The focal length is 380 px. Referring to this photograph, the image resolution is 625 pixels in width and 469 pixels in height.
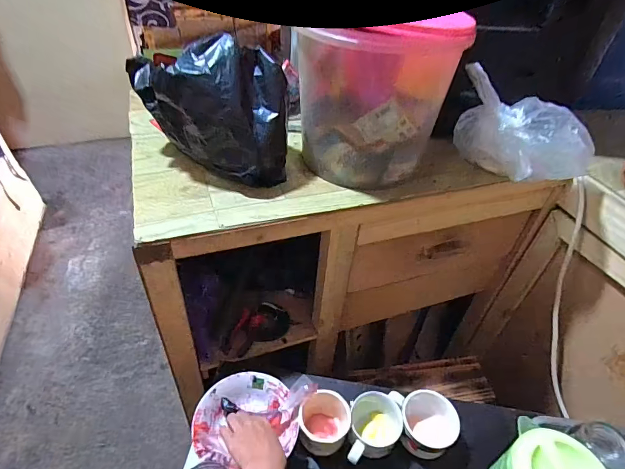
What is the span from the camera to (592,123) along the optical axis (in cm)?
98.3

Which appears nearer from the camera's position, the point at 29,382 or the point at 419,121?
the point at 419,121

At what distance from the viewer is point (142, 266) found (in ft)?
1.73

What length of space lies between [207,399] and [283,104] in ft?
1.54

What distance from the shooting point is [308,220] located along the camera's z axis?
1.914ft

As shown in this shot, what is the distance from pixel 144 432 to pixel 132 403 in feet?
0.39

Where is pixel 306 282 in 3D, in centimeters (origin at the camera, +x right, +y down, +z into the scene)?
(-1.4, 10.8, 87.1)

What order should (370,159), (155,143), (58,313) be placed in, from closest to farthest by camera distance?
1. (370,159)
2. (155,143)
3. (58,313)

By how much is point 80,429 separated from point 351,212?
124.2 cm

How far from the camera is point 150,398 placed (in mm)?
1316

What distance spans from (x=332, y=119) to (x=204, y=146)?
7.75 inches

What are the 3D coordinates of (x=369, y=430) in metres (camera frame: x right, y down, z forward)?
(0.093, 0.318, 0.623)

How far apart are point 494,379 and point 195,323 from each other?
790 millimetres

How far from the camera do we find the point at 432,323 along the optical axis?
104.4cm

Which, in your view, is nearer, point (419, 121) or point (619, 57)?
point (419, 121)

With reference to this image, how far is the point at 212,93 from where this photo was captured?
1.721ft

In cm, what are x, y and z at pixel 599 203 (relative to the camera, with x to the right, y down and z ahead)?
(51.6, -5.5, 69.2)

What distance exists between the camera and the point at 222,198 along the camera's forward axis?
23.38 inches

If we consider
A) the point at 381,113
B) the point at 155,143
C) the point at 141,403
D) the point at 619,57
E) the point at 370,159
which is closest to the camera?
the point at 381,113

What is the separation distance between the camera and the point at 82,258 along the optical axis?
1.79 m

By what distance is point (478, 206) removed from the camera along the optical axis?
2.323ft

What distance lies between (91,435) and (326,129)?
1272mm

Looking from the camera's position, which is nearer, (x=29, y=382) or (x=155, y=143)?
(x=155, y=143)
